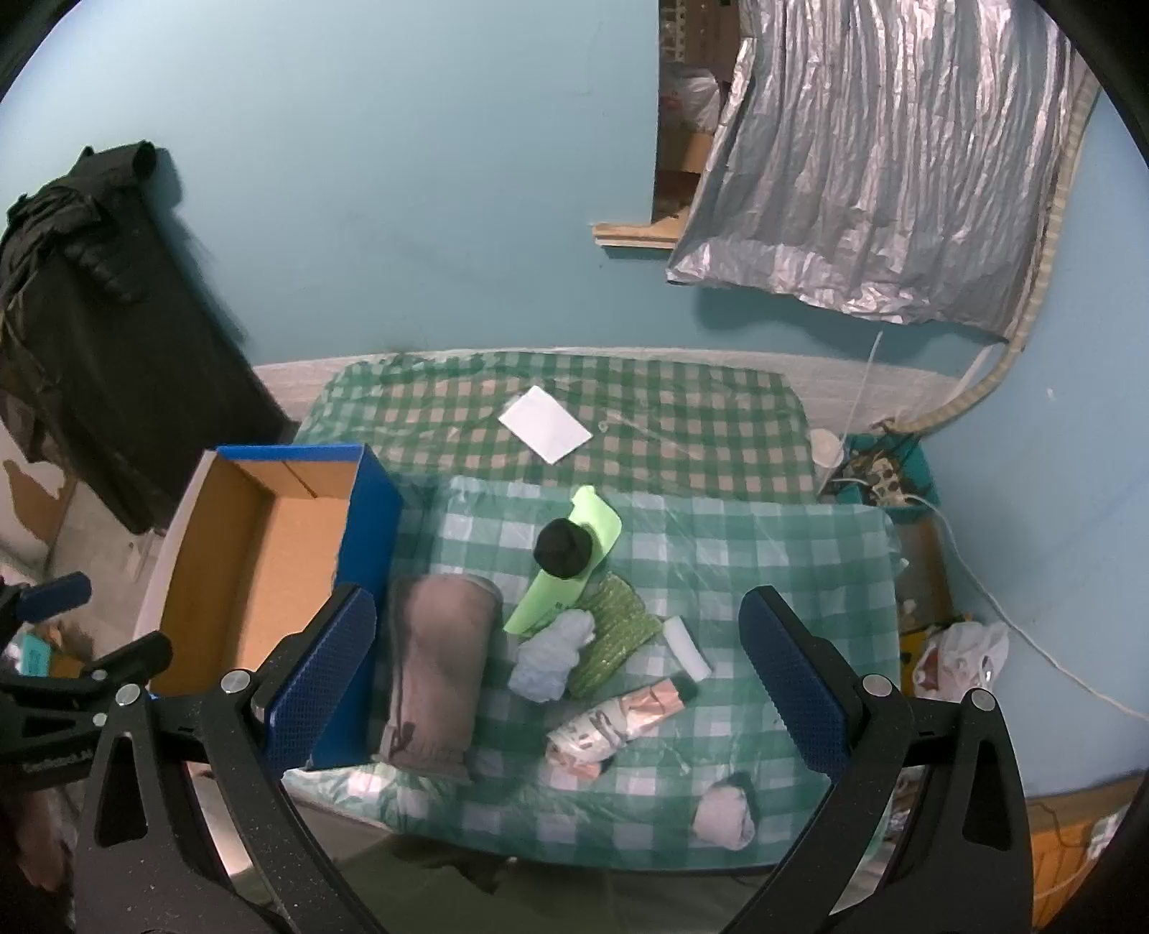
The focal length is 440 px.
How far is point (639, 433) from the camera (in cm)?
91.4
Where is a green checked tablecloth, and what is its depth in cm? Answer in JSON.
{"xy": [755, 561], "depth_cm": 41.9}
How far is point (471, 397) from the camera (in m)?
0.992
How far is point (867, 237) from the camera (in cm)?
54.9
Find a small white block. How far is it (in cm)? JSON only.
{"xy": [686, 647], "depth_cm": 36.9}
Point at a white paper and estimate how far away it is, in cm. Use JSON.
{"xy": [546, 424], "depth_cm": 91.8}
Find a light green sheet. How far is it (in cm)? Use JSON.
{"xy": [568, 575], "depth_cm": 39.1}
